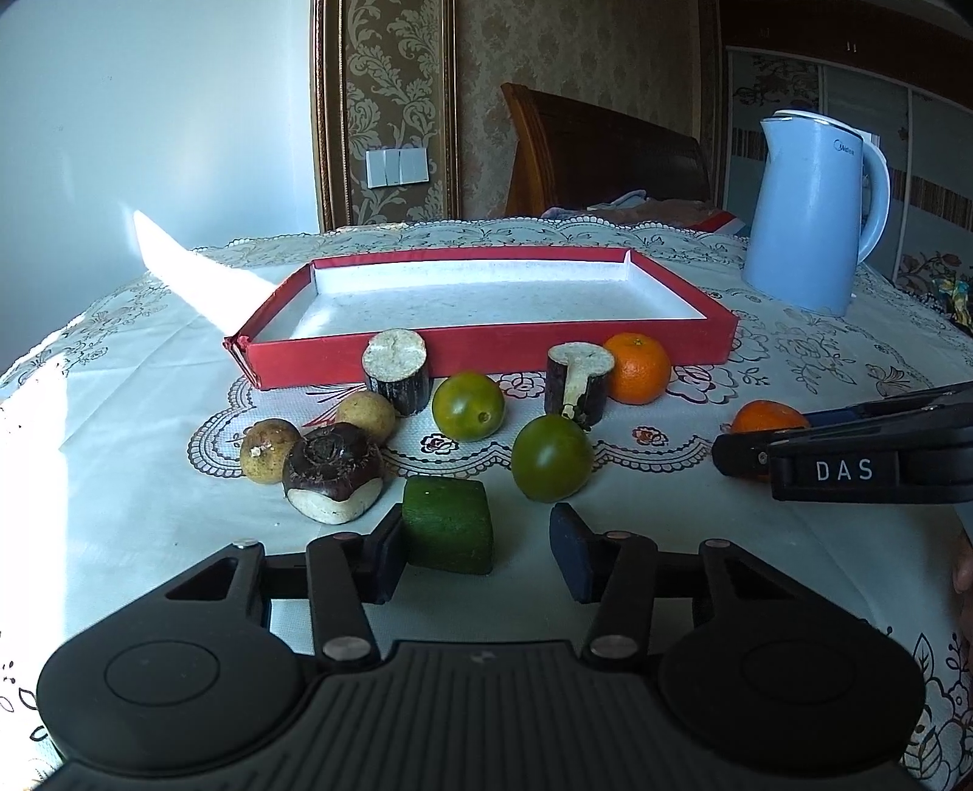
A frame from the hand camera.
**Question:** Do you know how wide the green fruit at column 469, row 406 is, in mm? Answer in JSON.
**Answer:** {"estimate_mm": 34}

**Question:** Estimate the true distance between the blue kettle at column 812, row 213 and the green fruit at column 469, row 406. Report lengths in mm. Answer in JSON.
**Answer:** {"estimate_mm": 455}

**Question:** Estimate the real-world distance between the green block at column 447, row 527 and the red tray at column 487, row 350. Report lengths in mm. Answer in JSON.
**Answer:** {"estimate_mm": 136}

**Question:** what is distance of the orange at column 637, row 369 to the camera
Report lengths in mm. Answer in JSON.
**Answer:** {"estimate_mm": 229}

